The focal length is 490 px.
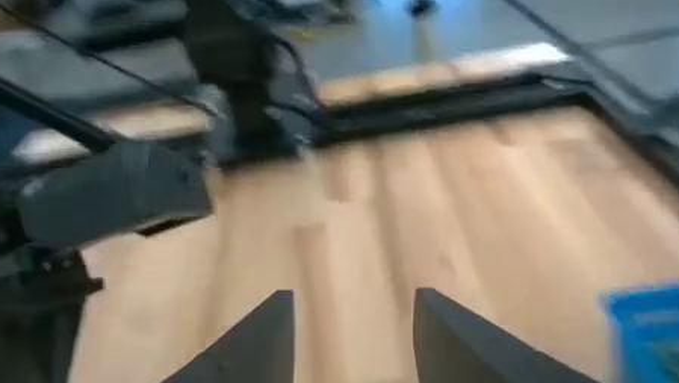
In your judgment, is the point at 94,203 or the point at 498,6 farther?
the point at 498,6

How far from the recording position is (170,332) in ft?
1.211

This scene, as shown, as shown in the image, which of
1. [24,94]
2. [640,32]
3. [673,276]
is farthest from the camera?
[640,32]

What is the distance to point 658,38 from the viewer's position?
267.2cm

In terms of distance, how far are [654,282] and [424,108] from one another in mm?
304

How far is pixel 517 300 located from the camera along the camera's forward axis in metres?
0.352

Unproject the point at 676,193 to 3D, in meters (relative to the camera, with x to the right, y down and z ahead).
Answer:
(0.280, 0.002, 0.423)

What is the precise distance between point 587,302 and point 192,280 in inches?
12.08

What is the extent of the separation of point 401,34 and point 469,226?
3.134 m

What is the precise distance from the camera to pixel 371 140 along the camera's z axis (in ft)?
1.845

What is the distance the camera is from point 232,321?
37.0cm

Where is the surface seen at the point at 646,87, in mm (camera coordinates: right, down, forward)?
(1370, -462, 2304)

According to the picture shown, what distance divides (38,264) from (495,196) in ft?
1.284

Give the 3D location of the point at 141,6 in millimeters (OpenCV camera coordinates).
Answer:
(-393, -364, 974)

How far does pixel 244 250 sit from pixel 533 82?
387 millimetres

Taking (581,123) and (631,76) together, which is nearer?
(581,123)

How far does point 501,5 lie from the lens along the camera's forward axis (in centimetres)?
348.1

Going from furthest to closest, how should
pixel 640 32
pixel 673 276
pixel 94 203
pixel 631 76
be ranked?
pixel 640 32 → pixel 631 76 → pixel 673 276 → pixel 94 203

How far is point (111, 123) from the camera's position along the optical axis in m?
0.700

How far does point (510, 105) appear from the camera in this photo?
22.02 inches

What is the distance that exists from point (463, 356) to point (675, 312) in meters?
0.266

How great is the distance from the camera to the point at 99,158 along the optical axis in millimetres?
113

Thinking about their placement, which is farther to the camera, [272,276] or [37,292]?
[272,276]
